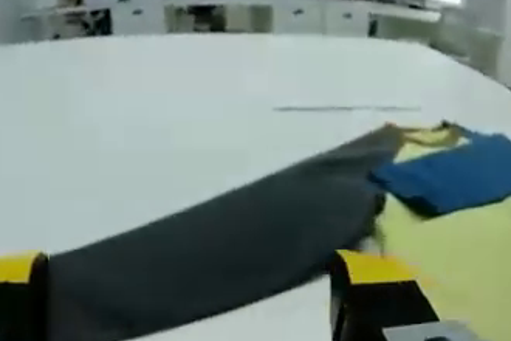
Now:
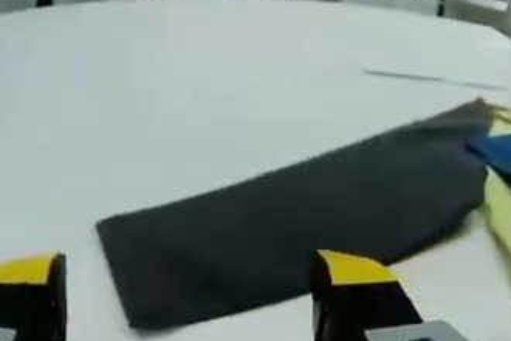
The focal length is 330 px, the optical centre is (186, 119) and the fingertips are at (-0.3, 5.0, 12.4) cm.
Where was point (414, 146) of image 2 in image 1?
[312, 180]
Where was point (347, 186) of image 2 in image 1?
[244, 223]
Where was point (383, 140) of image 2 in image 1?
[282, 176]
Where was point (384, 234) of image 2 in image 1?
[282, 263]
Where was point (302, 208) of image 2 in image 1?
[205, 244]
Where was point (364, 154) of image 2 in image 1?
[259, 191]
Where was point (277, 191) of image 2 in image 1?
[190, 227]
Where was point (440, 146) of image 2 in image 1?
[341, 178]
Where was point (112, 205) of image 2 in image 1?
[43, 241]
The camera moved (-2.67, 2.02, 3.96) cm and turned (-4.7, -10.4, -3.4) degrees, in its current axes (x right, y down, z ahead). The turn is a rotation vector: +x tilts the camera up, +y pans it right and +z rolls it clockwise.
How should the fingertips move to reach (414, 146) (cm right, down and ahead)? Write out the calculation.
In image 1: (312, 180)
Lens distortion: too large to triangulate
Depth ~ 24.5 cm
Right of the camera ~ 20.5 cm
Down from the camera ~ 2.4 cm
Offset = (right, down, depth) - fingertips = (20.5, 2.4, 24.5) - (-0.3, 5.0, 12.4) = (20.8, -2.6, 12.1) cm
If I closed now, would that point be between the fingertips? no
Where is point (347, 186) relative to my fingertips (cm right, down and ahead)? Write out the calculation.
In image 1: (244, 223)
Lens distortion: too large to triangulate
Depth ~ 22.0 cm
Right of the camera ~ 11.9 cm
Down from the camera ~ 4.9 cm
Offset = (right, down, depth) - fingertips = (11.9, 4.9, 22.0) - (-0.3, 5.0, 12.4) = (12.2, -0.1, 9.6) cm
If I closed now, would that point be between the fingertips? no
